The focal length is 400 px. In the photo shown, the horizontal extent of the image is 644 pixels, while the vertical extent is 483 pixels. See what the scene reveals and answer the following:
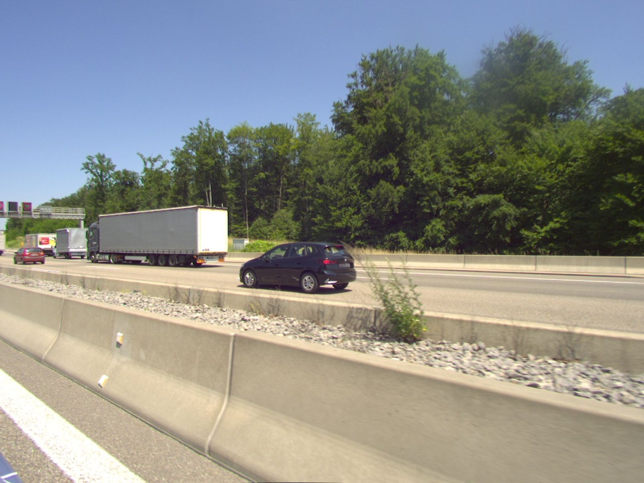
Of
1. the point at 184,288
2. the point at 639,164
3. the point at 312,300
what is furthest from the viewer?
the point at 639,164

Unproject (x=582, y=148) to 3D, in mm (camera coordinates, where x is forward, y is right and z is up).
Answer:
(35354, 21852, 7594)

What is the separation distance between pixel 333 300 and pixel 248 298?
96.8 inches

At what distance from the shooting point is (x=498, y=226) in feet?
126

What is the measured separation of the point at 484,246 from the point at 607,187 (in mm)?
10801

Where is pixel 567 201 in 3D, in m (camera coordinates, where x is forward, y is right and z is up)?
(38.21, 22.26, 3.59)

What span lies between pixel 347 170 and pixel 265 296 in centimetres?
3649

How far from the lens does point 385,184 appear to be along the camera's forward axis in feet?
134

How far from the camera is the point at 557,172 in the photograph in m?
36.9

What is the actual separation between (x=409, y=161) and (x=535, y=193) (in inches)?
486

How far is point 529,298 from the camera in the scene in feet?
37.2

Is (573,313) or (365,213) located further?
(365,213)

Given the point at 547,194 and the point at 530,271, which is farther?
the point at 547,194

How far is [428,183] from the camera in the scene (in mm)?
40336

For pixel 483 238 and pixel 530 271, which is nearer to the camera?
pixel 530 271

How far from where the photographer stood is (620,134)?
33.5 m

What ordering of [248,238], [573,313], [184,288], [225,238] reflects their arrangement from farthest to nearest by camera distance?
[248,238]
[225,238]
[184,288]
[573,313]

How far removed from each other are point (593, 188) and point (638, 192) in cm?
723

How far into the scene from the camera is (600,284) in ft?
48.5

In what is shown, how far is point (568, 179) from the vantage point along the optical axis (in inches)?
1576

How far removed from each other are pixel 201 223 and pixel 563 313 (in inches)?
841

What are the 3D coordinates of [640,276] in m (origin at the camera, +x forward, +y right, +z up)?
(17.94, 13.43, -1.42)

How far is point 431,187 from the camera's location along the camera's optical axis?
40843 millimetres
